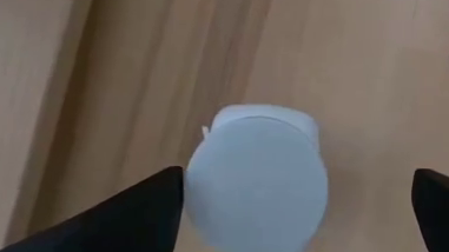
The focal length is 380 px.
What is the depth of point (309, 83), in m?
0.187
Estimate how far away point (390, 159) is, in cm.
18.4
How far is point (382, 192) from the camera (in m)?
0.183
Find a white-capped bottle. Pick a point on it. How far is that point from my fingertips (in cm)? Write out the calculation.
Where the fingertips would meet: pixel (306, 189), depth ≈ 11.0 cm
White-capped bottle: pixel (258, 199), depth ≈ 9.9 cm
Forward = object depth - fingertip depth = 9.9 - 11.0 = -1.1 cm
Right of the fingertips ≈ -1.3 cm
Down from the fingertips ≈ 0.1 cm
Distance = sqrt(forward^2 + right^2 + down^2) = sqrt((-1.1)^2 + (-1.3)^2 + 0.1^2) = 1.7 cm
